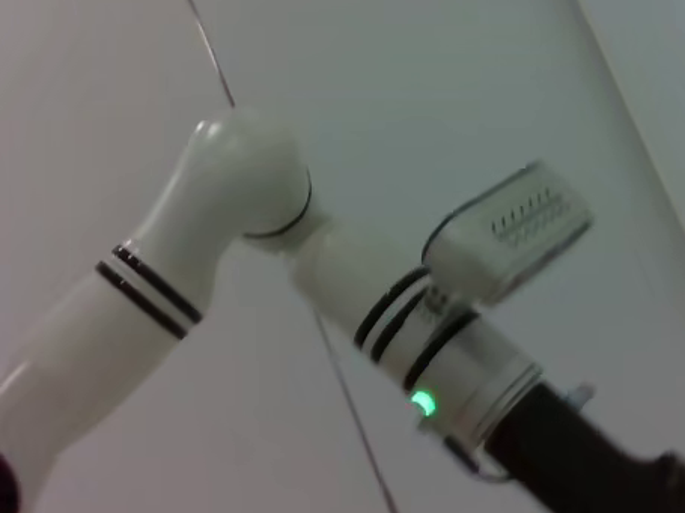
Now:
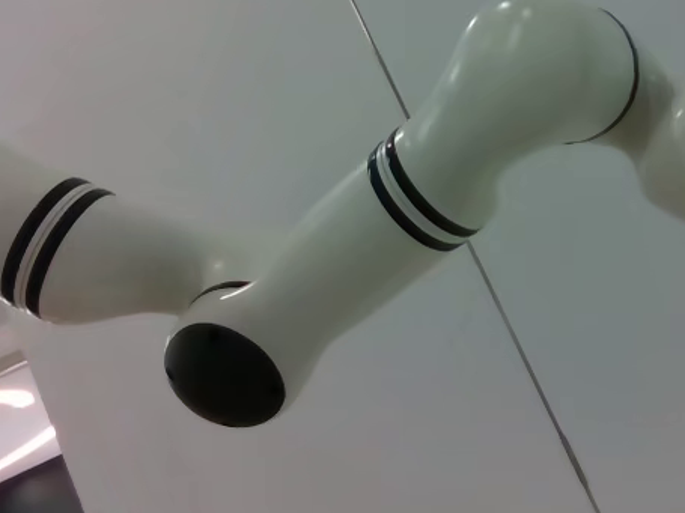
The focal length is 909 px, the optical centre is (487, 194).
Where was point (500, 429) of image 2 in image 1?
[317, 479]
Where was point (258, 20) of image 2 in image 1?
[95, 39]
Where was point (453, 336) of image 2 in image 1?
[276, 381]
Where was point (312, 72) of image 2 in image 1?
[149, 99]
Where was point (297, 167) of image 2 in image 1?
[123, 196]
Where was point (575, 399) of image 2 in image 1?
[397, 450]
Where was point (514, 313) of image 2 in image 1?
[341, 360]
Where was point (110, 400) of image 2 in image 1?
out of view
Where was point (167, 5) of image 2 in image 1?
out of view
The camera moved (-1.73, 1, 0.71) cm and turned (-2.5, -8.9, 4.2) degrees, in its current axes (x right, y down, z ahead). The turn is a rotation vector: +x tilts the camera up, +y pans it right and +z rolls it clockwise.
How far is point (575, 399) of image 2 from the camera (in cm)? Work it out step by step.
Same point in image 1: (397, 450)
Lens distortion: small
Corrected for the turn = (397, 450) rotated by (2.5, 8.9, -4.2) degrees = (556, 408)
Parallax in x = 556 - 575 = -19 px
Pixels from centre = 556 - 487 = 69 px
Depth = (focal length * move right - pixels from centre * move ahead) / parallax = (909 * (-1.73) - 69 * 0.71) / (-19) = (-1572.57 - 48.99) / (-19) = -1621.56 / (-19) = 85.3 cm
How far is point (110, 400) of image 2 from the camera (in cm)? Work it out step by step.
Same point in image 1: out of view, so can't triangulate
Depth by eye: about 81.2 cm
